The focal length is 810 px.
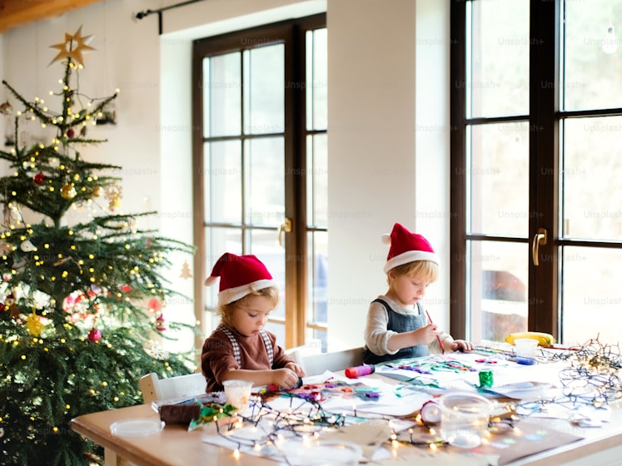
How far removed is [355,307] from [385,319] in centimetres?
96

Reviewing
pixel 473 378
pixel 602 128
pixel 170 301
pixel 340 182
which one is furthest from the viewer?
pixel 170 301

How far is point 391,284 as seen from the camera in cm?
284

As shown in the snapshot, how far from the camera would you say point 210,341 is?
2353 mm

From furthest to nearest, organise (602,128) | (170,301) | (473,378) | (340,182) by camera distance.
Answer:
(170,301)
(340,182)
(602,128)
(473,378)

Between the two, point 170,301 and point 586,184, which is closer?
point 586,184

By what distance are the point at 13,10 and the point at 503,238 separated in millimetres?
3560

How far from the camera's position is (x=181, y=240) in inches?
194

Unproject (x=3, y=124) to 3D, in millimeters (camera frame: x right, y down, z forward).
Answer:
(-2302, -814, 6044)

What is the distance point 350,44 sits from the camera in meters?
3.65

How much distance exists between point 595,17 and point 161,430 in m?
2.26

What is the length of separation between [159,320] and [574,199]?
1.81 m

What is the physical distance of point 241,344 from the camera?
7.95 feet

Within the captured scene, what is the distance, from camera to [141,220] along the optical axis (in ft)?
16.0

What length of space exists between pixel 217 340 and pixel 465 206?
60.7 inches

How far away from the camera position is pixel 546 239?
3.22 m

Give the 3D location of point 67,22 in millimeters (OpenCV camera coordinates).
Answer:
(-1636, -1415, 5416)

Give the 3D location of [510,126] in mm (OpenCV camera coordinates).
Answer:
(816, -439, 3351)

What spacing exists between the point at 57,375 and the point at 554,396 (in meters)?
1.91

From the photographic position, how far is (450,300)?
3571 mm

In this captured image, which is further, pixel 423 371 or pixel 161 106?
pixel 161 106

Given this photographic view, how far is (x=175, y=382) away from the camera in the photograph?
2.28 metres
